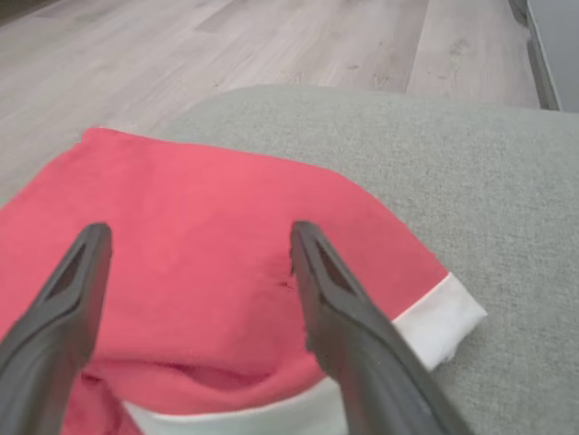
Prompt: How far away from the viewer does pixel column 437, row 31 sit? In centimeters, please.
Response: 148.9

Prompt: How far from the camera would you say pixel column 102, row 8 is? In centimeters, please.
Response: 168.1

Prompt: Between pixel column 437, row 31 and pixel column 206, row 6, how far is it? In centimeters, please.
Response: 83.3

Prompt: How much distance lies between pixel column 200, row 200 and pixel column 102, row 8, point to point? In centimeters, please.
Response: 186.9

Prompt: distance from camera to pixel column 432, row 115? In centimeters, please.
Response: 31.8

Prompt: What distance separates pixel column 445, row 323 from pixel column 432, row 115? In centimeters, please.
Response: 18.7

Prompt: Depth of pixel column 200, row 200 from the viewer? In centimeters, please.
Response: 17.2

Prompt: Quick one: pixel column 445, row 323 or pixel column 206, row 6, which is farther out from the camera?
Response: pixel column 206, row 6

